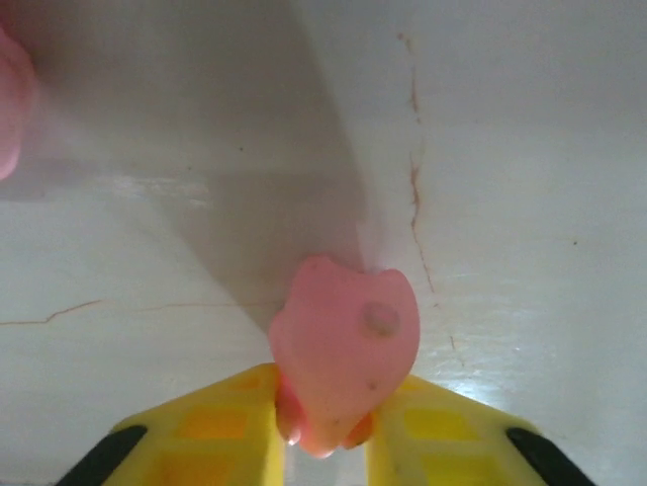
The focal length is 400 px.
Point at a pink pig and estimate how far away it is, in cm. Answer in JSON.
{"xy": [344, 339], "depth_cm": 7.1}
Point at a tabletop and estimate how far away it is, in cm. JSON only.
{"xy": [505, 152], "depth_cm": 7.5}
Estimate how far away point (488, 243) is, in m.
0.087
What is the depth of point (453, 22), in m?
0.064
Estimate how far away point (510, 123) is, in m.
0.072
